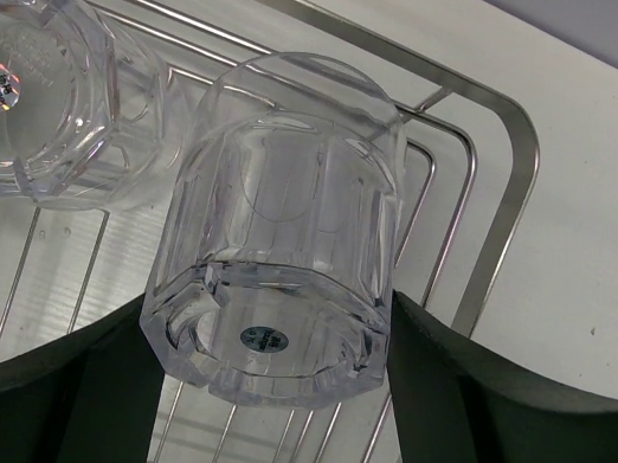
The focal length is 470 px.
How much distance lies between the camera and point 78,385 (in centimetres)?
8.5

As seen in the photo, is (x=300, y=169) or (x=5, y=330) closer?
(x=300, y=169)

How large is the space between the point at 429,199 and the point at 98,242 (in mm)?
183

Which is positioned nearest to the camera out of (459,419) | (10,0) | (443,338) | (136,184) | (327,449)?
(459,419)

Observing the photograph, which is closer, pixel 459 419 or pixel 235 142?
pixel 459 419

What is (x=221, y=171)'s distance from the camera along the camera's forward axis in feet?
0.43

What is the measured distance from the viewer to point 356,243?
0.413 feet

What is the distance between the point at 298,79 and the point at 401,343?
8.4 centimetres

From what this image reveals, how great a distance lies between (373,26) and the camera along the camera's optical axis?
0.25 metres

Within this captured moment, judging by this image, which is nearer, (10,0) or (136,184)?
(10,0)

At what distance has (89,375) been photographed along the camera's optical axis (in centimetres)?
8.9

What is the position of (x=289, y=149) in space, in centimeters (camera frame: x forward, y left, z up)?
(13.4, 0.6, 2.4)

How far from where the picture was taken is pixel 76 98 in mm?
131

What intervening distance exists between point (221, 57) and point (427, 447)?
20.7 centimetres

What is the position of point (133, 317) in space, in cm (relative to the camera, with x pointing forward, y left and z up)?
(11.4, 4.4, -2.2)

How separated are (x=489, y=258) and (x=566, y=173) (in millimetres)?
151

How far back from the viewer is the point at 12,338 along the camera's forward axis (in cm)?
24.4

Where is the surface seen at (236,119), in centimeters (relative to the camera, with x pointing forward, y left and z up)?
(13.9, 2.2, 3.4)

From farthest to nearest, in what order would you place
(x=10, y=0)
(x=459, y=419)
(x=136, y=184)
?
(x=136, y=184) → (x=10, y=0) → (x=459, y=419)

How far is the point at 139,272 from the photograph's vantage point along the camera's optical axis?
248 millimetres

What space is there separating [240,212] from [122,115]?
5.1 centimetres

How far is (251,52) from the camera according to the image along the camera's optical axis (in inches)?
9.53
